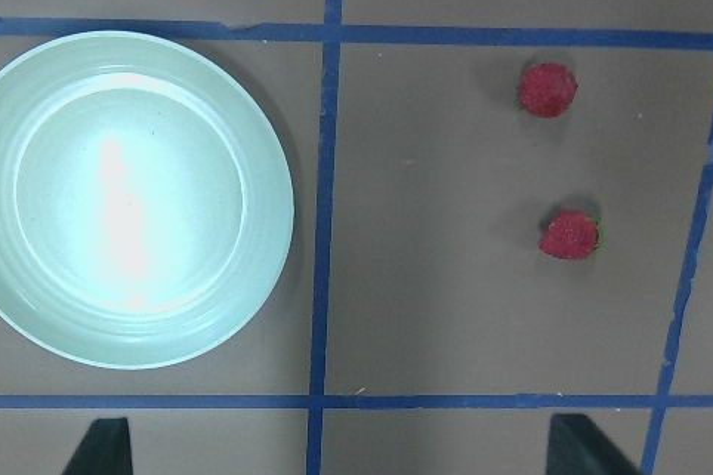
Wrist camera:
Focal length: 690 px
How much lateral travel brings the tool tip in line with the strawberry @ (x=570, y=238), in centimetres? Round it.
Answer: Right by 15 cm.
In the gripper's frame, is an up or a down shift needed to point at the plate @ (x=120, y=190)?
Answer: Up.
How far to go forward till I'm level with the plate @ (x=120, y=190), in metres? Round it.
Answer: 0.26 m.
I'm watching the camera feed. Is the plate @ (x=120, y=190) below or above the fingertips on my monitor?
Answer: Above.
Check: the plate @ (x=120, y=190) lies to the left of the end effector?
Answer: Yes.
